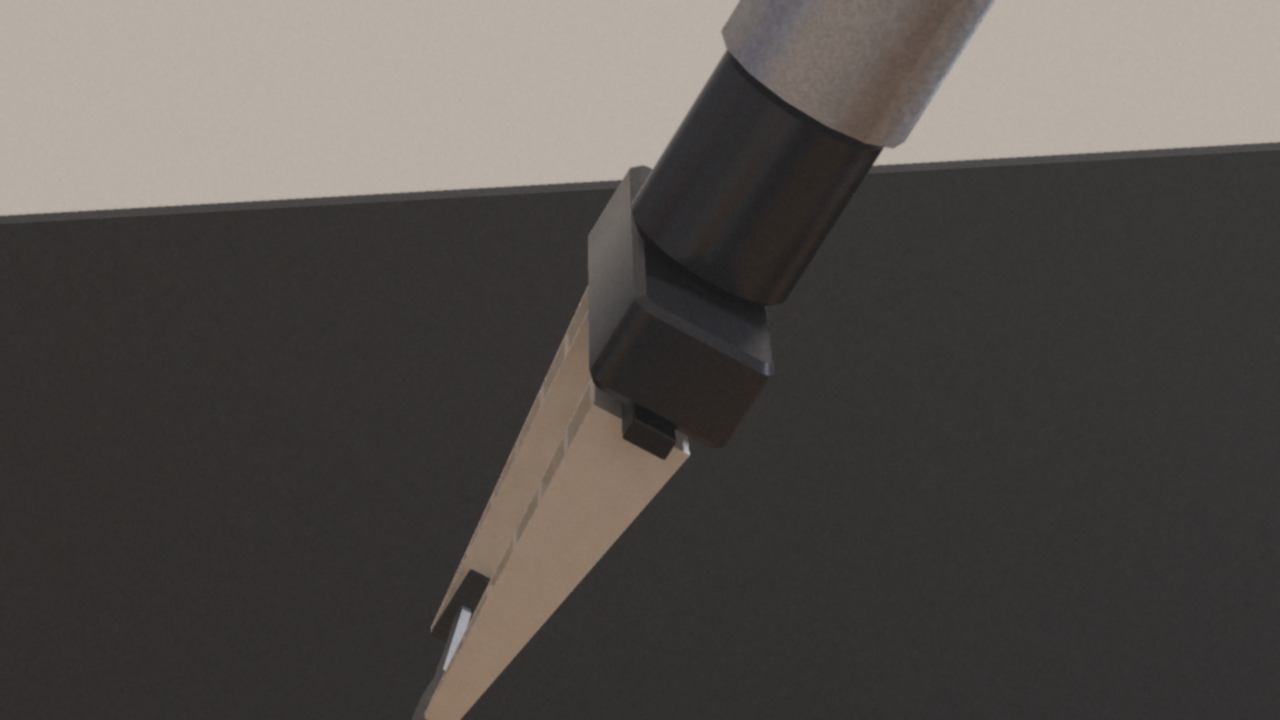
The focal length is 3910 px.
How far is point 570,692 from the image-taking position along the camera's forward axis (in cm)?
145.3

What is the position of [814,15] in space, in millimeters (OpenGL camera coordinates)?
(41, 80, -912)

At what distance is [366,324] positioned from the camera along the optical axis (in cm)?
140.8

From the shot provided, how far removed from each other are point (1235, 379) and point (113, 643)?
0.44 metres

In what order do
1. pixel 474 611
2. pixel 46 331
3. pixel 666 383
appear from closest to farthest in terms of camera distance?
1. pixel 666 383
2. pixel 474 611
3. pixel 46 331

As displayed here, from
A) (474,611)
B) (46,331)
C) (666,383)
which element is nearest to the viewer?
(666,383)

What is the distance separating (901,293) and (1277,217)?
0.15 m

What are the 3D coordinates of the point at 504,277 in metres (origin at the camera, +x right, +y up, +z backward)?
(-0.049, 0.030, -1.418)

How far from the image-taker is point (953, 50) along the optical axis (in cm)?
92.2

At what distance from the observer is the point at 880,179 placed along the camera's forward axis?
4.752 feet

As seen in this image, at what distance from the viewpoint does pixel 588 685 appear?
145.4cm

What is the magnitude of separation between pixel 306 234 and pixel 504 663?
1.487 feet

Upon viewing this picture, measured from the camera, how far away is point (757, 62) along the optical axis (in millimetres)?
919

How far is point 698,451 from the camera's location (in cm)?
144.9

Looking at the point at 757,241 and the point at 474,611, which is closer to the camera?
the point at 757,241

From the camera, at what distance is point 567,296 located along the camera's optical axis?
1.43m

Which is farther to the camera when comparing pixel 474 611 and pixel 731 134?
pixel 474 611

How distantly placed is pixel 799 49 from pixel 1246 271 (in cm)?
61.2

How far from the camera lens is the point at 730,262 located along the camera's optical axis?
934 millimetres

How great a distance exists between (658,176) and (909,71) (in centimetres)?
6.9

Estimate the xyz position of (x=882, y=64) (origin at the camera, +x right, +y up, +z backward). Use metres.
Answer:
(0.057, 0.069, -0.913)

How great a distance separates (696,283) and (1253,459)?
0.61m

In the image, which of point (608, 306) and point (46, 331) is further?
point (46, 331)
